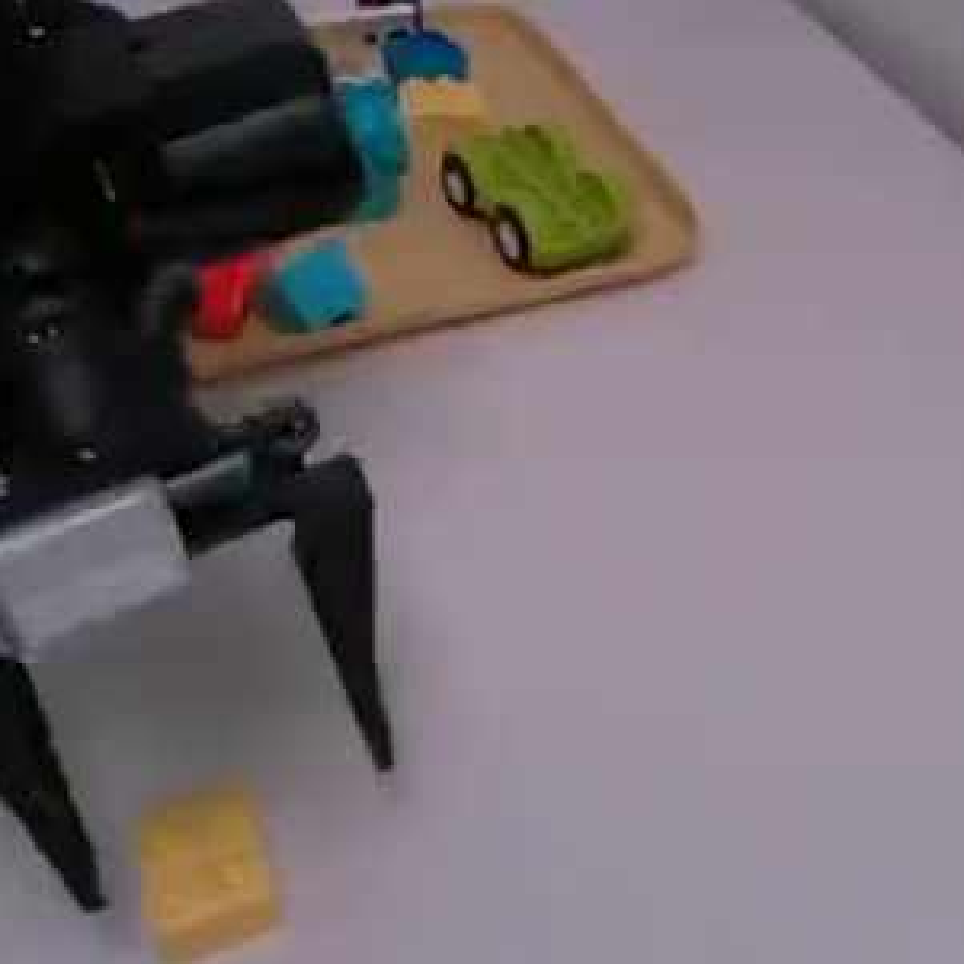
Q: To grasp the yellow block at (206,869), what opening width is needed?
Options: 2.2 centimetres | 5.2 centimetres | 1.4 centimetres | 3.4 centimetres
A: 3.4 centimetres
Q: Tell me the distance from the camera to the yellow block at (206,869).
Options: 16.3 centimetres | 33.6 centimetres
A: 33.6 centimetres
